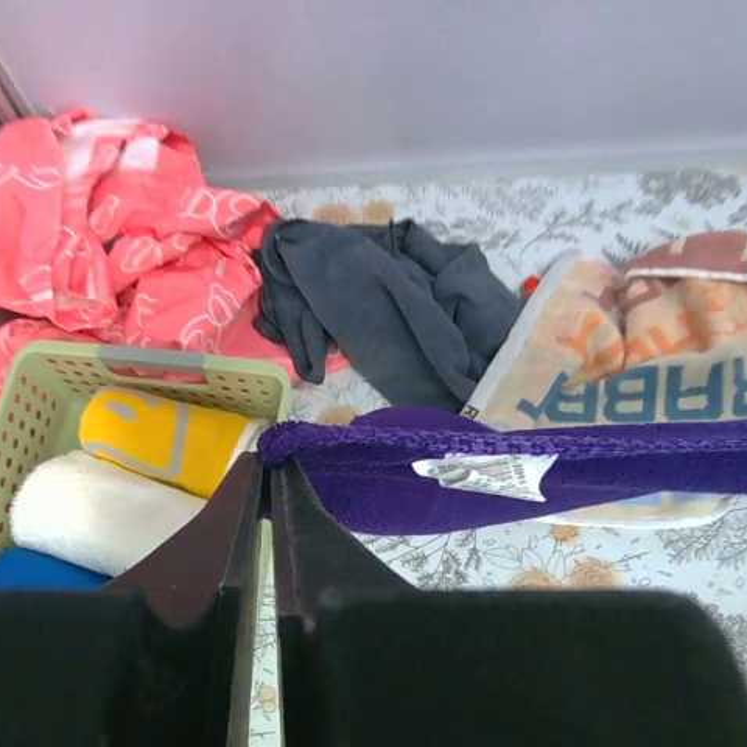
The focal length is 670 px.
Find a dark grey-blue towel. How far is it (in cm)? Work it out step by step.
Pixel: (396, 304)
Edge pixels: (261, 274), (506, 340)
Apparent size = √((506 - 261)² + (340 - 274)²) = 254 px
Actual size ≈ 19.6 cm
Distance from the camera = focal length · actual size / apparent size = 670 · 19.6 / 254 = 51.7 cm
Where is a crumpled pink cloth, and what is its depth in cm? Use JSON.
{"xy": [84, 234], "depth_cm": 48.9}
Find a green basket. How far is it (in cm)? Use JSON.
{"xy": [13, 452], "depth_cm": 48.4}
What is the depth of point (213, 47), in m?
0.516
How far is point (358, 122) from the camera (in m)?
0.572
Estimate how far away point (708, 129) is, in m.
0.562
